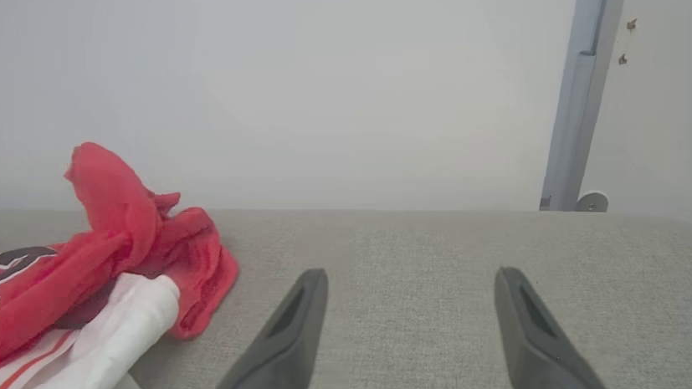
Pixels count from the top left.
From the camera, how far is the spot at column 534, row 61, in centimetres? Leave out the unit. 44.0
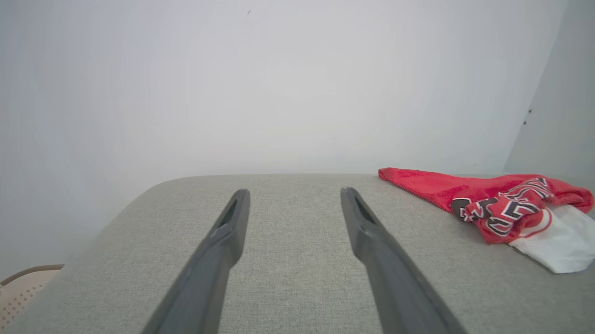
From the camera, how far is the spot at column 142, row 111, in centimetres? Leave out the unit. 58.9
